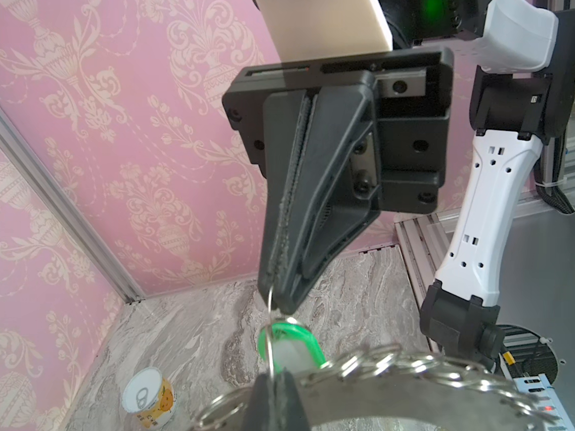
<question>How much is the distance from point 119,326 to point 148,357? In cm, please.</question>
<answer>roughly 16.4 cm</answer>
<question>Less than 50 cm from the camera: is that where point 62,409 is?</question>
<answer>no</answer>
<question>Point 236,416 vs point 62,277, which is nearer the lens?</question>
<answer>The closer one is point 236,416.</answer>
<question>Along the viewing direction, how far away is point 119,326? In cm, please.</question>
<answer>Somewhere near 85.3 cm.</answer>
